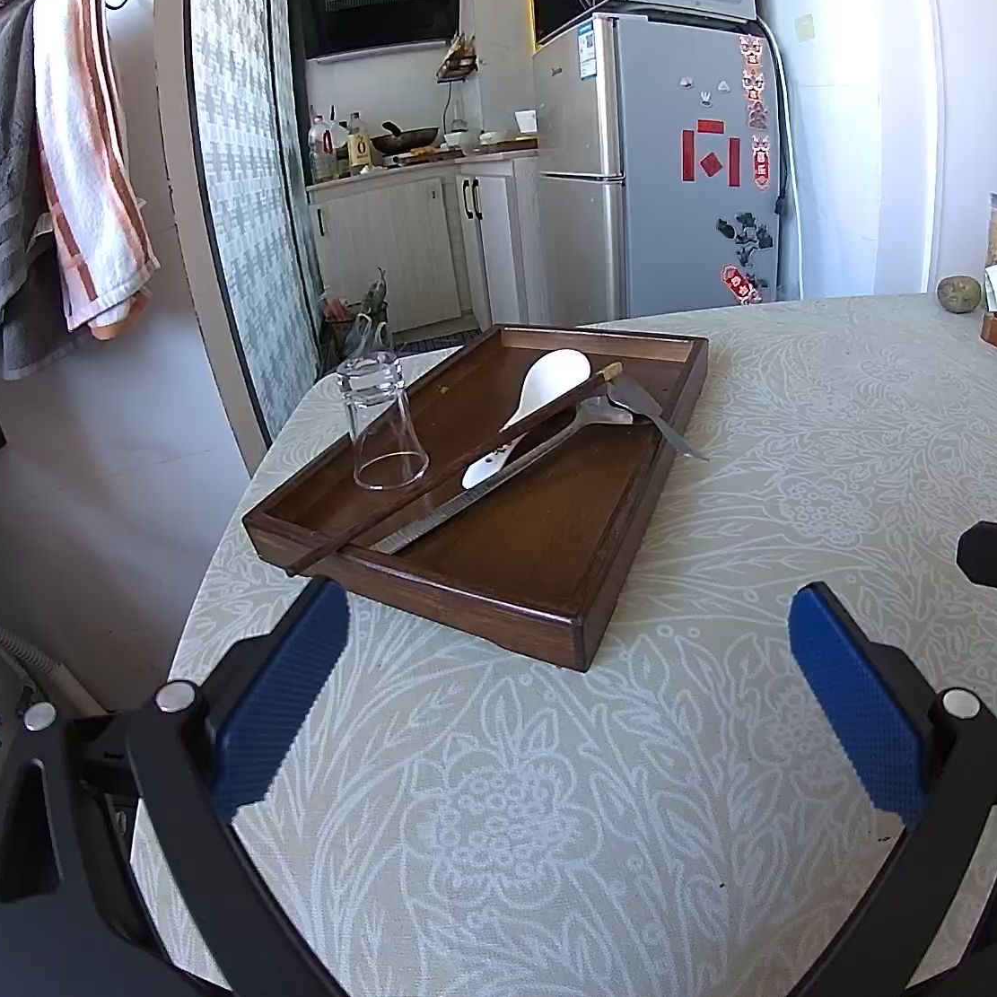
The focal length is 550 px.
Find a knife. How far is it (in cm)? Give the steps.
Pixel: (625, 389)
Endpoints: (611, 380), (708, 460)
Size in pixels = √((708 − 611)² + (460 − 380)²) = 126 px
Actual size ≈ 7.8 cm
Distance from the camera = focal length × actual size ÷ size in pixels = 550 × 7.8 ÷ 126 = 34.0 cm
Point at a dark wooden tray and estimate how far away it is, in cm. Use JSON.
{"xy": [526, 571], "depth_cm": 23.2}
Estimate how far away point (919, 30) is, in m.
0.676
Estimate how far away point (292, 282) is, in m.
1.442
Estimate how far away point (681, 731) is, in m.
0.163
